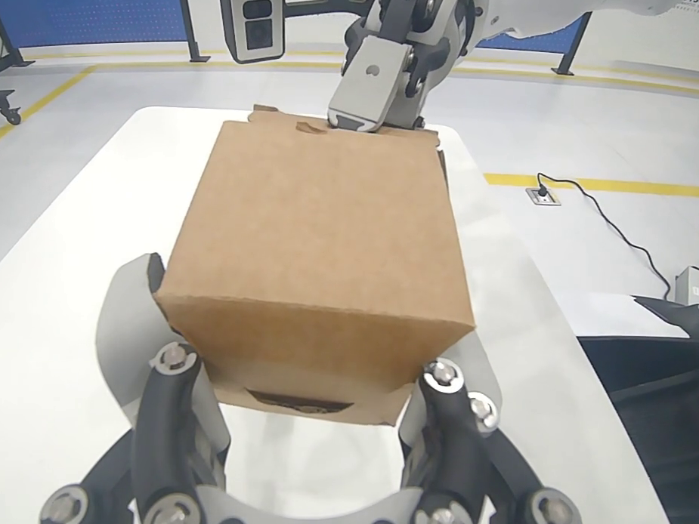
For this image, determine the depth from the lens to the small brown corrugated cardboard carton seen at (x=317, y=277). 3.5 in.
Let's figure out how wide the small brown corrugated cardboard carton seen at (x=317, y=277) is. 2.9 in.
